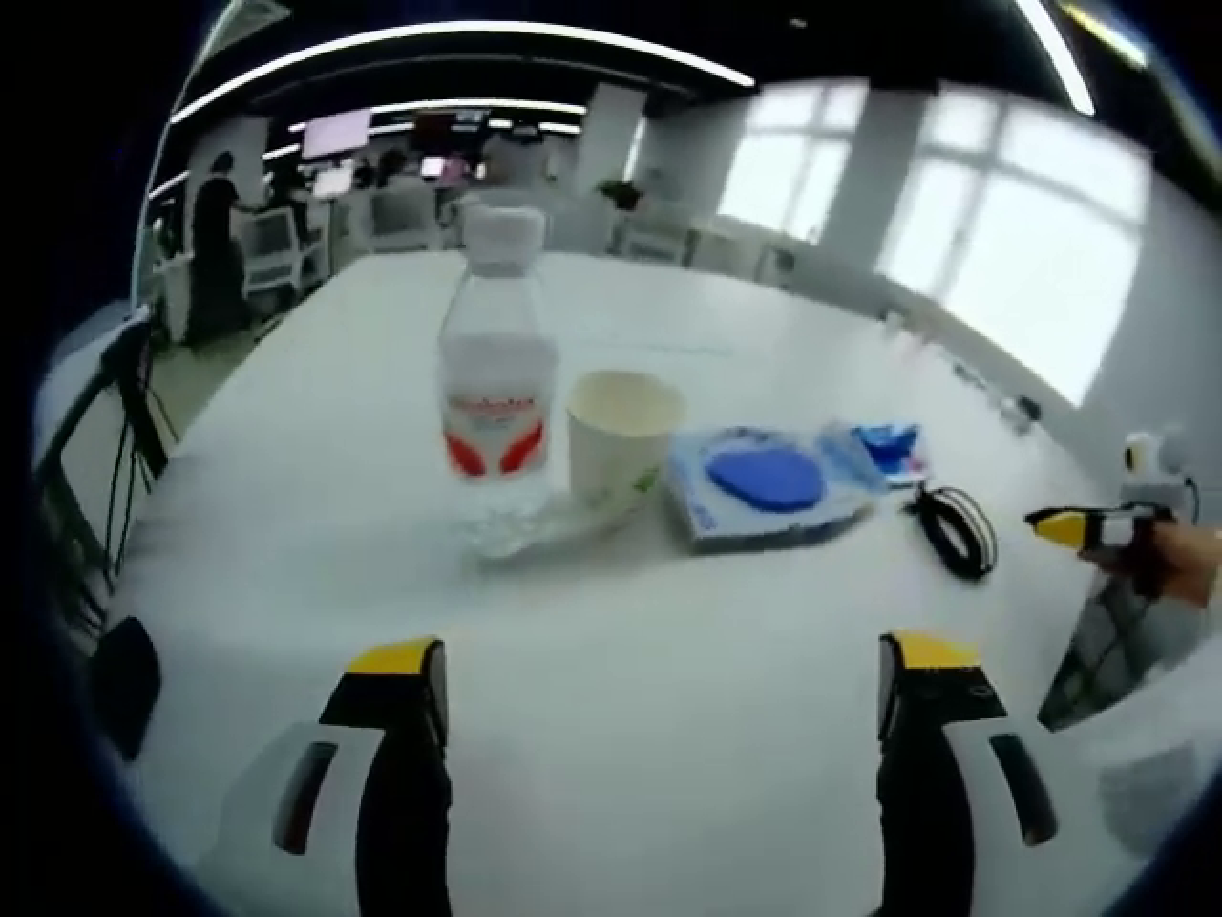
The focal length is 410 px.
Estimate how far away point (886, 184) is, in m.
2.00
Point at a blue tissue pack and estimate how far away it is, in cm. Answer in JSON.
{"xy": [753, 488], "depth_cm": 30.2}
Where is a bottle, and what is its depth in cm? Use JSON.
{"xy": [499, 358], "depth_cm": 14.7}
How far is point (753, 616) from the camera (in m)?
0.23
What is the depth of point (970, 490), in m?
0.43
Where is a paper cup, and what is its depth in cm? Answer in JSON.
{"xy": [625, 415], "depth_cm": 25.1}
